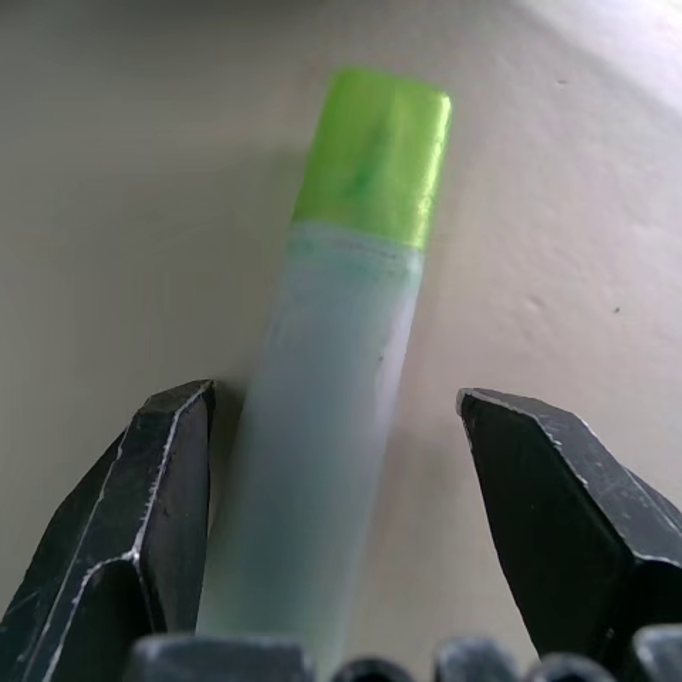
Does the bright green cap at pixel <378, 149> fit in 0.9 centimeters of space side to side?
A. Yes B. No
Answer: B
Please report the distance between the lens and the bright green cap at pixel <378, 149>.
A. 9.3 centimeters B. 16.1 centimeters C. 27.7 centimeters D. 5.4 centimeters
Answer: A
